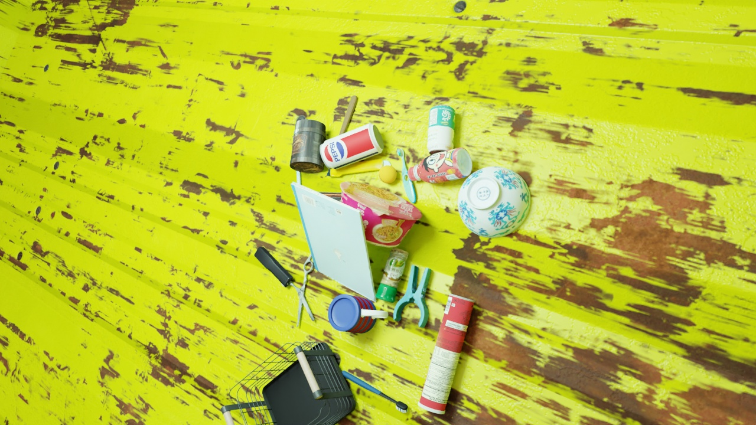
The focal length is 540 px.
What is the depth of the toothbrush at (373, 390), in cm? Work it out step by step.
Opposite edges: (341, 370), (407, 410)
True size parallel to the image plane ≈ 15.5 cm
Apparent size = sqrt((407 - 341)^2 + (410 - 370)^2) = 77 px
Distance = focal length * true size / apparent size = 540 * 15.5 / 77 = 108.7 cm
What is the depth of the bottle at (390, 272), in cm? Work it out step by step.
Opposite edges: (400, 249), (384, 300)
True size parallel to the image plane ≈ 11.1 cm
Apparent size = sqrt((400 - 384)^2 + (300 - 249)^2) = 53 px
Distance = focal length * true size / apparent size = 540 * 11.1 / 53 = 113.1 cm
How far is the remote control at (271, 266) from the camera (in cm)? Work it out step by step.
Opposite edges: (256, 249), (290, 283)
True size parallel to the image plane ≈ 11.5 cm
Apparent size = sqrt((290 - 256)^2 + (283 - 249)^2) = 48 px
Distance = focal length * true size / apparent size = 540 * 11.5 / 48 = 129.4 cm
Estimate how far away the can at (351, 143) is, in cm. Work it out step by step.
Opposite edges: (321, 157), (381, 135)
True size parallel to the image plane ≈ 14.4 cm
Apparent size = sqrt((381 - 321)^2 + (157 - 135)^2) = 64 px
Distance = focal length * true size / apparent size = 540 * 14.4 / 64 = 121.5 cm
